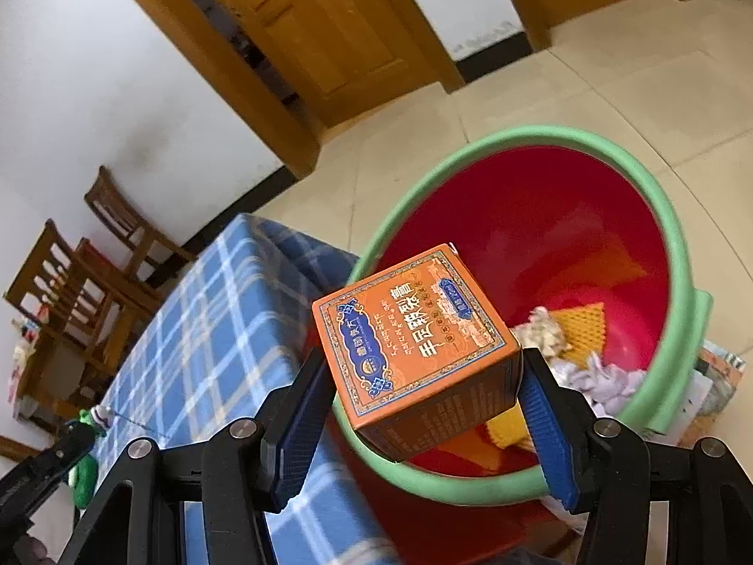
How wide does the orange box measure? [cm] Tell me briefly.
Looks like 5 cm.
